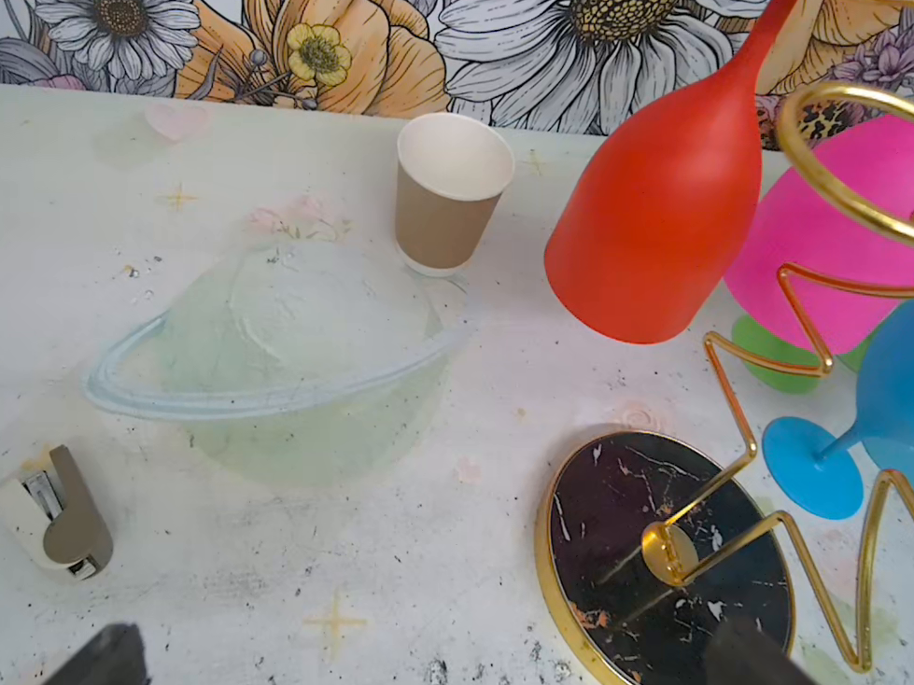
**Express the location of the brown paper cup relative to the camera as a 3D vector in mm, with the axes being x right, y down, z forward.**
(19, -101, 468)

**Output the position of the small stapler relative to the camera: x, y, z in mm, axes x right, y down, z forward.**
(-198, 97, 325)

